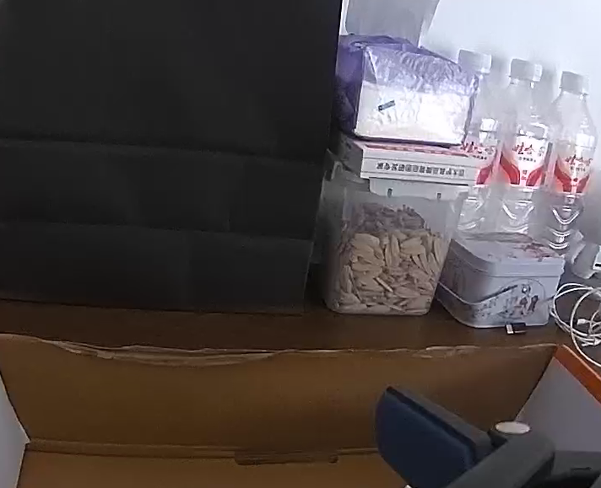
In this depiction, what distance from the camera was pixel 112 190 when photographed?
17.62 inches

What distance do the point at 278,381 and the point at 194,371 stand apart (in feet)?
0.143

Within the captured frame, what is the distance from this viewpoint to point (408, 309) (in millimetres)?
531

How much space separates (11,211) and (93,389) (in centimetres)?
20.8

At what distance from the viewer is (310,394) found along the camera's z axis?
1.054 feet

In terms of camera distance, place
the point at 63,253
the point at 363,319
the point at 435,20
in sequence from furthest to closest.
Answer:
1. the point at 435,20
2. the point at 363,319
3. the point at 63,253

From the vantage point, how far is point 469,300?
0.527 meters

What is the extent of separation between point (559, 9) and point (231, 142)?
0.390m

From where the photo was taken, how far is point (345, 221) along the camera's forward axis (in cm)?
49.1

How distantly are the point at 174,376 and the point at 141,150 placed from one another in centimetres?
20.3

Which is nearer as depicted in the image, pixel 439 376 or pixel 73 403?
pixel 73 403

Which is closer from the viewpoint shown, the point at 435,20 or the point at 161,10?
the point at 161,10

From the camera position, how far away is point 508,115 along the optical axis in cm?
58.5

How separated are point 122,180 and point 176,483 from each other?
235mm

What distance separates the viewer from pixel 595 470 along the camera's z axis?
88 millimetres

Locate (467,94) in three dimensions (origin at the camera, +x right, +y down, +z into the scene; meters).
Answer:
(0.130, -0.112, 0.463)

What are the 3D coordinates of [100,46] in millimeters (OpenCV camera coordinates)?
(-137, -140, 414)

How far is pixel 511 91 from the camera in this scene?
0.583 m

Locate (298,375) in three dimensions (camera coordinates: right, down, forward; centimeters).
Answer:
(0.0, 6.6, 31.5)

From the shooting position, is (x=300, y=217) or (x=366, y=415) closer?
(x=366, y=415)

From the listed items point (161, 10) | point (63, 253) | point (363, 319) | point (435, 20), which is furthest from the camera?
point (435, 20)

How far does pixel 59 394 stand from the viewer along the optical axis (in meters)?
0.290

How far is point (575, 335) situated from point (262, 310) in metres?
0.284
